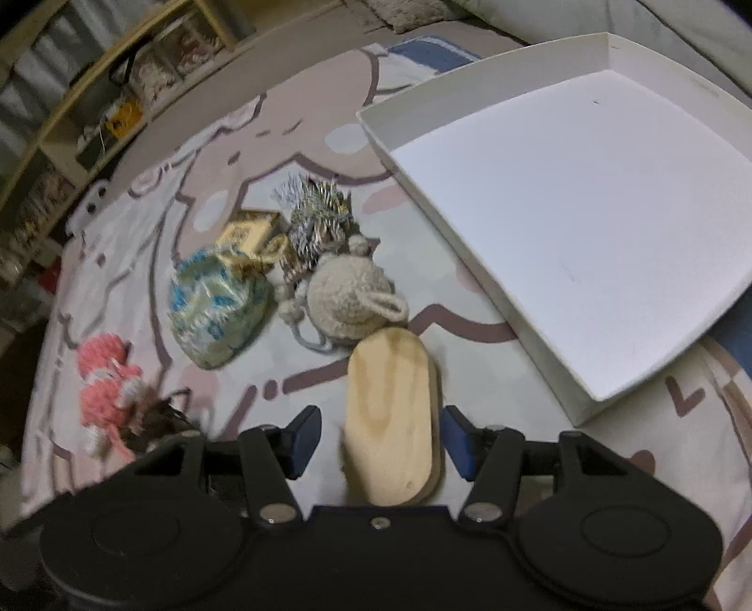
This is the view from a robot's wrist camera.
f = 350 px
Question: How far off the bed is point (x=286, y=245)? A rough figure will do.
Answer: 29 millimeters

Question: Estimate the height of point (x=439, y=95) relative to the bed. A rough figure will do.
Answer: 38 millimeters

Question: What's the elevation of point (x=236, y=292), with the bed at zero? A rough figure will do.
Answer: 29 millimeters

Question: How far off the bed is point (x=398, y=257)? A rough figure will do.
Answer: 0 millimeters

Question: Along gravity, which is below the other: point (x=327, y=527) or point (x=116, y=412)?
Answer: point (x=116, y=412)

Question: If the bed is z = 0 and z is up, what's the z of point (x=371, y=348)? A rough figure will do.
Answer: 21 millimeters

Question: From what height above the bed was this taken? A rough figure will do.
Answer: 182 millimeters

